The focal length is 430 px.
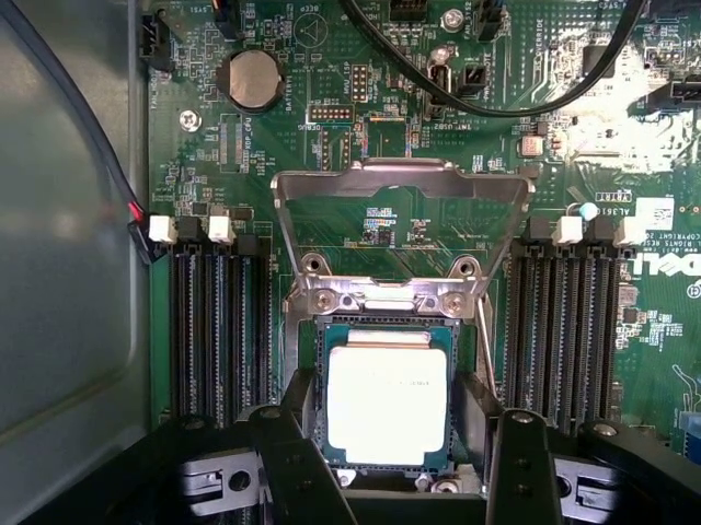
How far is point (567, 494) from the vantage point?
0.307 feet

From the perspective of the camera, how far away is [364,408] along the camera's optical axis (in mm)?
155

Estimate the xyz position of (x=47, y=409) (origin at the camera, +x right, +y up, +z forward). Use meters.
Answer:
(-0.084, -0.039, 0.118)

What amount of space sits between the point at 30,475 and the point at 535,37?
0.683ft

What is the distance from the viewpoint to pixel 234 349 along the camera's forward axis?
0.535ft

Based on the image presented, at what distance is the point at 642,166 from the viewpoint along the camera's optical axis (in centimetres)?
15.4

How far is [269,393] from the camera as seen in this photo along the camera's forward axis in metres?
0.165

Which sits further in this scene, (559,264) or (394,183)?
(559,264)

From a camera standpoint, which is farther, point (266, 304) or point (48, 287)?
point (266, 304)

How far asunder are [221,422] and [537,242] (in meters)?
0.133

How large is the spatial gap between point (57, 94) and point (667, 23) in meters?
0.199

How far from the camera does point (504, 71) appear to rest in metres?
0.154

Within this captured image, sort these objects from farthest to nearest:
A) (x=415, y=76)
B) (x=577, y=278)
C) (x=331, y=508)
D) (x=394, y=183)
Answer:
(x=577, y=278) → (x=415, y=76) → (x=394, y=183) → (x=331, y=508)

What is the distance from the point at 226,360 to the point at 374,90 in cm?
11.5

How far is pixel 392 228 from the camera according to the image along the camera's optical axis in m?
0.160

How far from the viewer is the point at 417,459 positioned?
0.156 m

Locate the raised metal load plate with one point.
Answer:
(400, 191)

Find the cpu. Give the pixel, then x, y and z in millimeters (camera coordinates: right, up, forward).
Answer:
(386, 405), at (13, -50, 155)

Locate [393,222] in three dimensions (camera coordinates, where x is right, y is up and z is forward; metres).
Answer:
(0.016, 0.017, 0.160)
